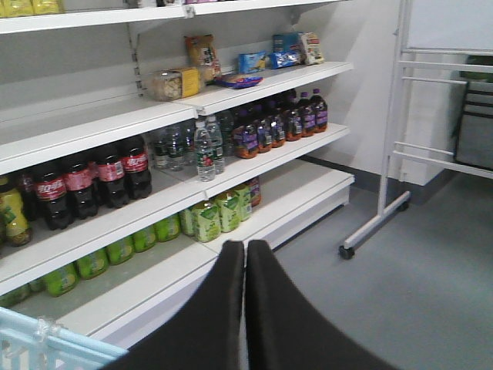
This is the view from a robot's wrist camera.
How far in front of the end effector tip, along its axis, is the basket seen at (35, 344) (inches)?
Estimated 4.8 in.

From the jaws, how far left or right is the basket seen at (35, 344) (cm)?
15.6 cm to the left, roughly.

